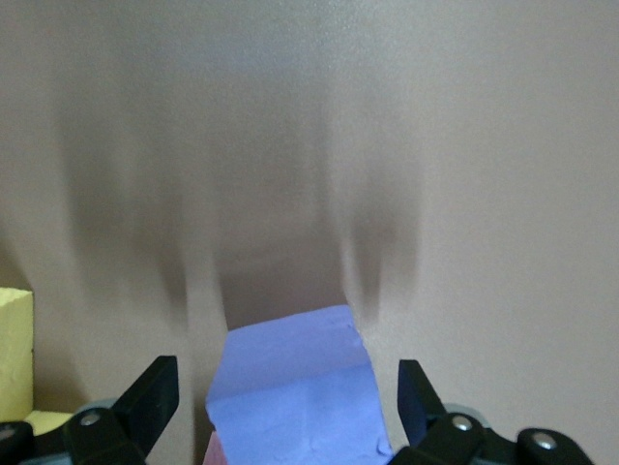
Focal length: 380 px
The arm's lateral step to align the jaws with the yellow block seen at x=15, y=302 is 12 cm left.
